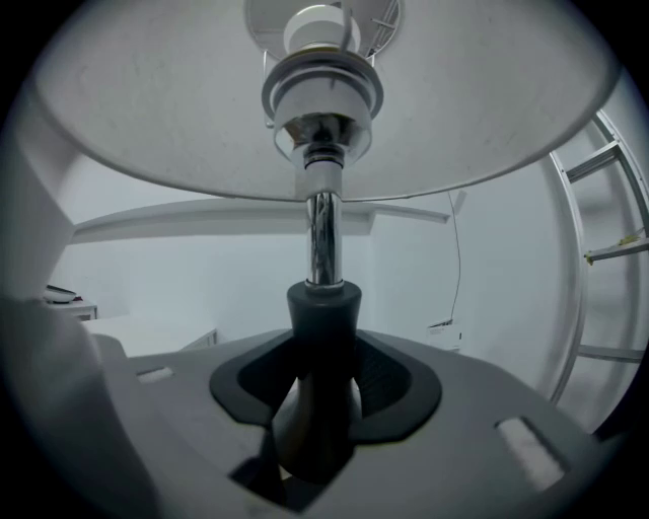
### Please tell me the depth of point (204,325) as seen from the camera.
roughly 26.4 in

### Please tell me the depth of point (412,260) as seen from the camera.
roughly 35.0 in

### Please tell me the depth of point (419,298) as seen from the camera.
roughly 33.8 in

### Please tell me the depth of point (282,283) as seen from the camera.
roughly 31.1 in

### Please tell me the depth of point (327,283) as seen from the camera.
roughly 3.1 in

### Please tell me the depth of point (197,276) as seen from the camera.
roughly 27.7 in

